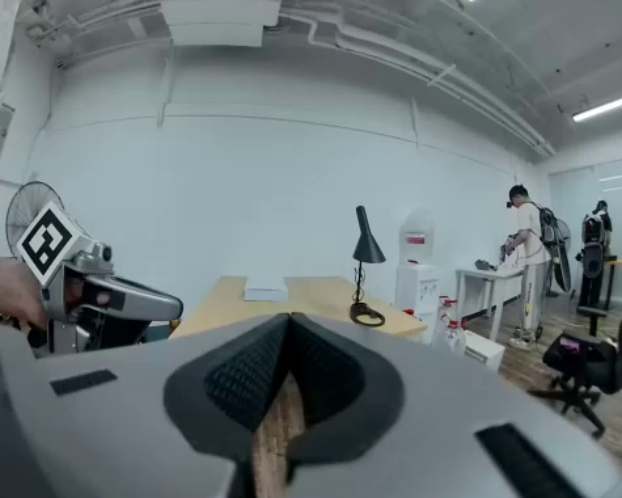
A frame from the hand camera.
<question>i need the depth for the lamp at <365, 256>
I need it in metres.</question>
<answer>0.83</answer>
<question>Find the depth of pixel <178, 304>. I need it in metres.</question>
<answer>0.19</answer>
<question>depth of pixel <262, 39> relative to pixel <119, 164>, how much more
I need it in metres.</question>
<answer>0.18</answer>
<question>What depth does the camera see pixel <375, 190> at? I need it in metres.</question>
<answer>1.80</answer>
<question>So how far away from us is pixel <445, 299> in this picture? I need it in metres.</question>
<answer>1.81</answer>
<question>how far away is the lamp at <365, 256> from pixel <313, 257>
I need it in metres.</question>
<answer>0.91</answer>
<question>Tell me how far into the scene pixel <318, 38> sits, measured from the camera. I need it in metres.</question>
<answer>1.17</answer>
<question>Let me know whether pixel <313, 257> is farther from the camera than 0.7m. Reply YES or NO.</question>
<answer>YES</answer>
